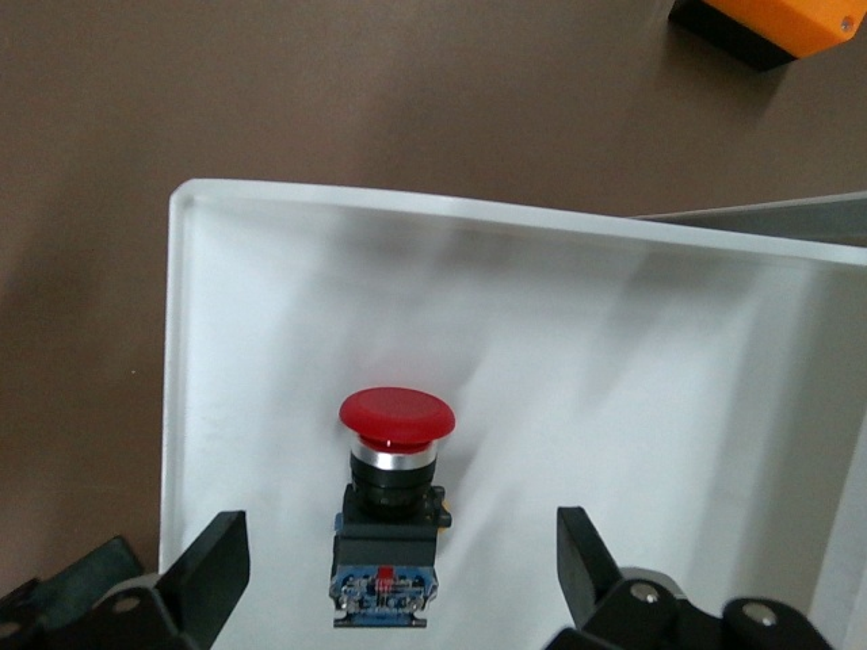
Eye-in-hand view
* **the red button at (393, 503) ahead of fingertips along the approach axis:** 2 cm
